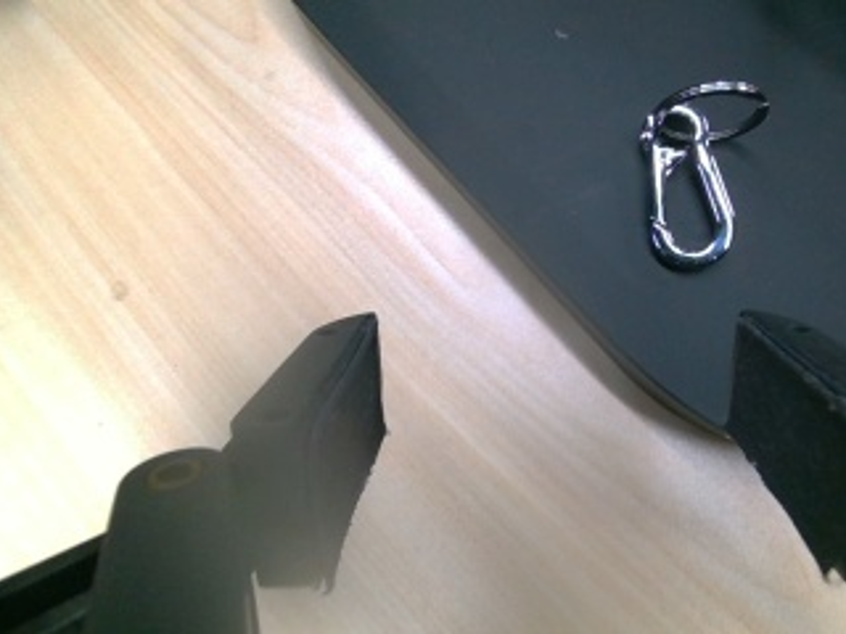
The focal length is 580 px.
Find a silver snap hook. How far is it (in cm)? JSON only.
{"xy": [678, 136], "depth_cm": 17.3}
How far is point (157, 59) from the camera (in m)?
0.194
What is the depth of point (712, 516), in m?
0.158
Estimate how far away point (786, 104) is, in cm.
17.3
